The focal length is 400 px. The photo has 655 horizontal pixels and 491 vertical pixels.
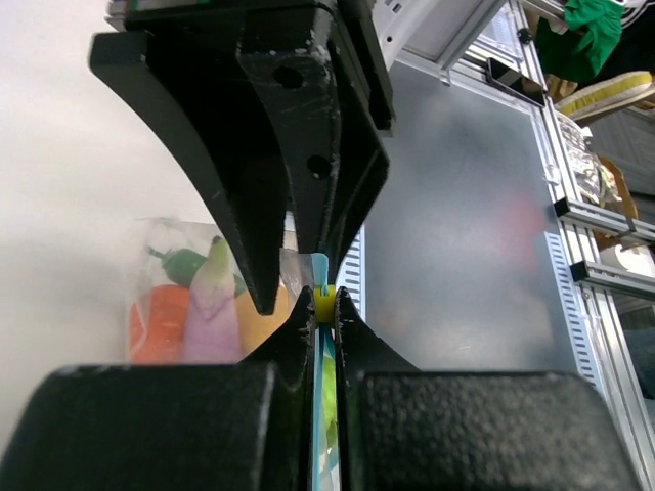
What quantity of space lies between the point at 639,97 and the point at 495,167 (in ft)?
3.508

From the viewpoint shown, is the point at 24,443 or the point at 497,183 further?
the point at 497,183

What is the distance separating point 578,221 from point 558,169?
120mm

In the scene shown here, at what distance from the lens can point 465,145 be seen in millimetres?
673

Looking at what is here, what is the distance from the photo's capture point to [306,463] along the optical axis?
0.220 ft

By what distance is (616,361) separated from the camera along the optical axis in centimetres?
60.0

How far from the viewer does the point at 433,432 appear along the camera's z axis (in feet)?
0.102

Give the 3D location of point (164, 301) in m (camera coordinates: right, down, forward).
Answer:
(-0.157, 0.049, 0.374)

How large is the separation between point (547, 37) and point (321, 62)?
133.4 cm

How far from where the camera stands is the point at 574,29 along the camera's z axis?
1079 mm

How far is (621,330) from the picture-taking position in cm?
63.9

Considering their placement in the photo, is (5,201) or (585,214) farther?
(585,214)

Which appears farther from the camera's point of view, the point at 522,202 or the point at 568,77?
the point at 568,77

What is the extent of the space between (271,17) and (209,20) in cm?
1.9

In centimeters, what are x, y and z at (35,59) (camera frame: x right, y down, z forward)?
(-32.5, -20.7, 43.5)

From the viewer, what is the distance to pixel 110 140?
430 millimetres

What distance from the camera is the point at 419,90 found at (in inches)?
27.11
